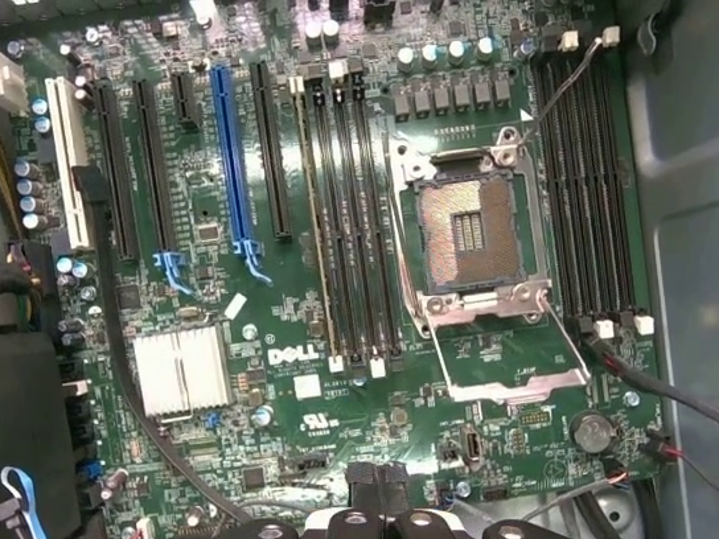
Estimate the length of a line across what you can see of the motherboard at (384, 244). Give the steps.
Physical size ≈ 30.6 cm
Edge pixels: (59, 287), (637, 211)
Apparent size = sqrt((637 - 59)^2 + (287 - 211)^2) = 583 px
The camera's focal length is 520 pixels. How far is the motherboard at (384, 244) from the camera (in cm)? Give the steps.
Distance from the camera = focal length * physical size / apparent size = 520 * 30.6 / 583 = 27.3 cm
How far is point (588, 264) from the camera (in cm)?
26.9
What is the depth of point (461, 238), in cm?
27.1
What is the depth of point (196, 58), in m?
0.27
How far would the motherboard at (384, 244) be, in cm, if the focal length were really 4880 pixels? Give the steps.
Distance from the camera = focal length * physical size / apparent size = 4880 * 30.6 / 583 = 256.1 cm
